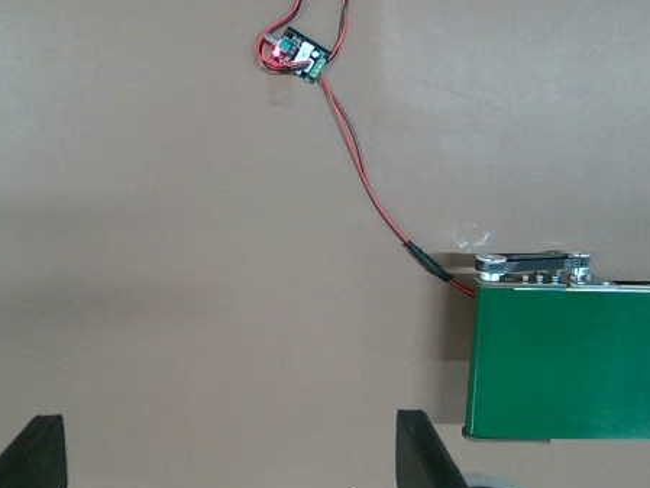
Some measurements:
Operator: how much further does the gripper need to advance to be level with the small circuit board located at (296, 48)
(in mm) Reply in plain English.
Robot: The forward offset of the small circuit board located at (296, 48) from the gripper's fingertips along the gripper's axis is 394 mm.
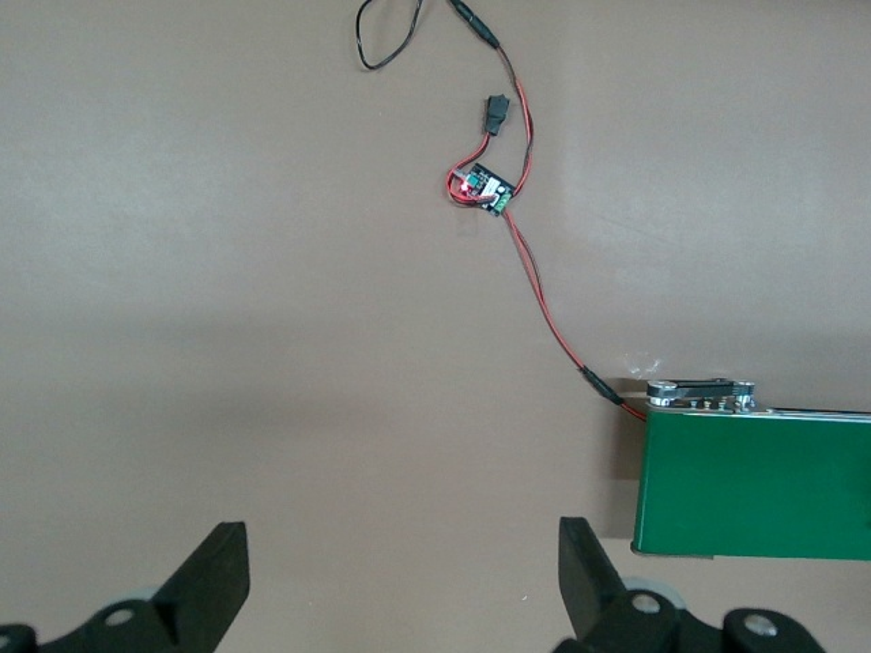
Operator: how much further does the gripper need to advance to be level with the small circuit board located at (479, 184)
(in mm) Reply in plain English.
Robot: The forward offset of the small circuit board located at (479, 184) from the gripper's fingertips along the gripper's axis is 395 mm.
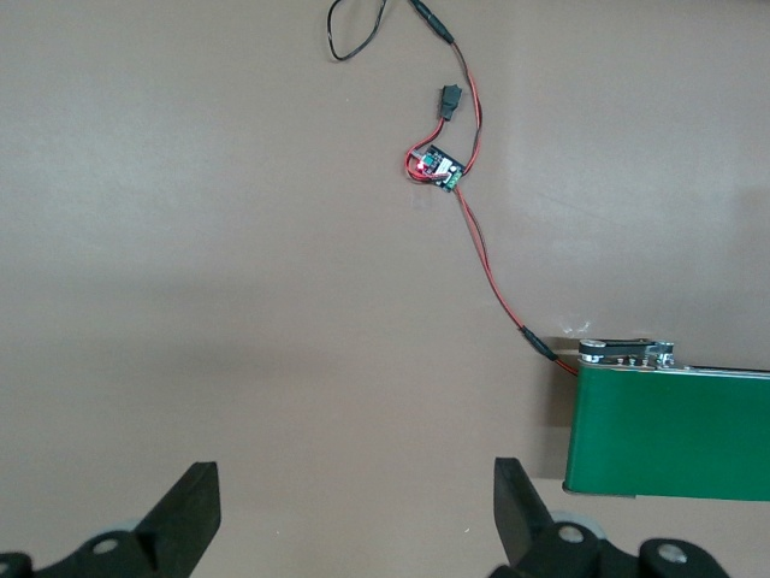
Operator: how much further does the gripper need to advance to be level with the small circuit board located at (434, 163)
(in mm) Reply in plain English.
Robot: The forward offset of the small circuit board located at (434, 163) from the gripper's fingertips along the gripper's axis is 396 mm.
